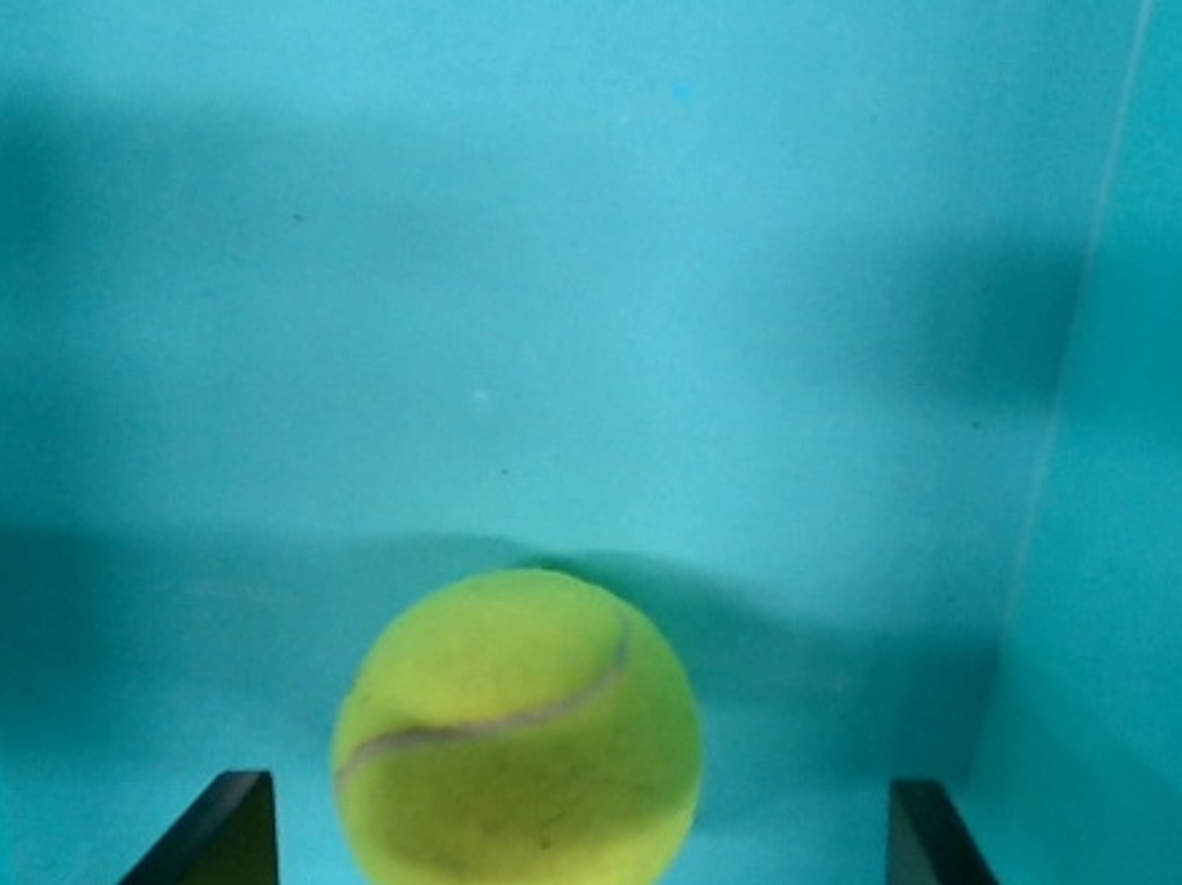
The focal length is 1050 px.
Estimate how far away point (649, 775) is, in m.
0.173
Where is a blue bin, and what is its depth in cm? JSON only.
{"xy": [913, 227], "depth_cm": 18.5}
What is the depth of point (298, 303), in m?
0.193
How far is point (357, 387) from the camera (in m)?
0.198
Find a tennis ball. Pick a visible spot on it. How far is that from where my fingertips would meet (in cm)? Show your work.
Where the fingertips would meet: at (590, 802), depth ~ 16.4 cm
Tennis ball: at (519, 729), depth ~ 16.6 cm
Forward = object depth - fingertip depth = 16.6 - 16.4 = 0.2 cm
Right of the fingertips ~ -1.1 cm
Down from the fingertips ~ -1.1 cm
Distance = sqrt(forward**2 + right**2 + down**2) = sqrt(0.2**2 + (-1.1)**2 + (-1.1)**2) = 1.6 cm
